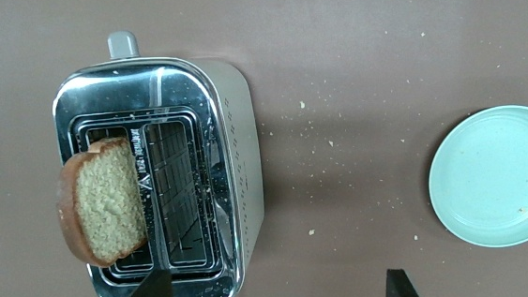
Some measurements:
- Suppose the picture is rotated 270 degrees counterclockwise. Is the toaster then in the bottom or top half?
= top
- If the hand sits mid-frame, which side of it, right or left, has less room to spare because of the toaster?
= left
